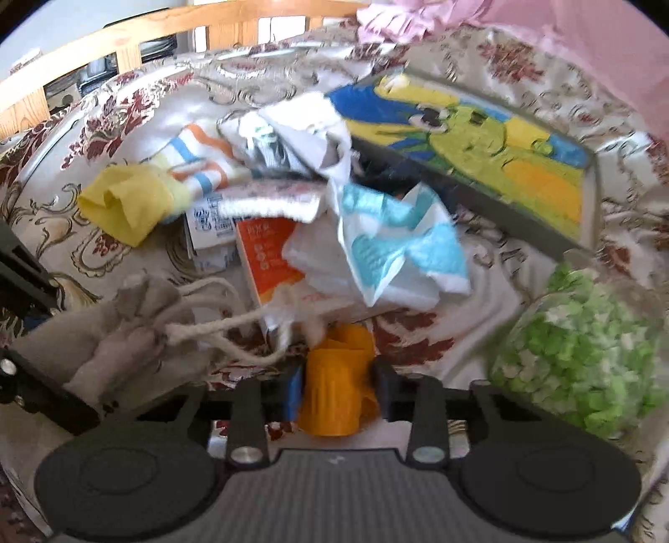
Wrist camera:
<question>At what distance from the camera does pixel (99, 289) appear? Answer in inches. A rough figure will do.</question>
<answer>7 inches</answer>
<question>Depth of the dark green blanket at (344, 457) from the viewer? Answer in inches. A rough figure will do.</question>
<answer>Not in this picture</answer>
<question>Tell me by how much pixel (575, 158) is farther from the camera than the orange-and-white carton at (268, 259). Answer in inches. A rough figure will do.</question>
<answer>6 inches</answer>
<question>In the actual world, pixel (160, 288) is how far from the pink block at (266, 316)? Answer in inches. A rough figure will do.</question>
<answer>Not visible</answer>
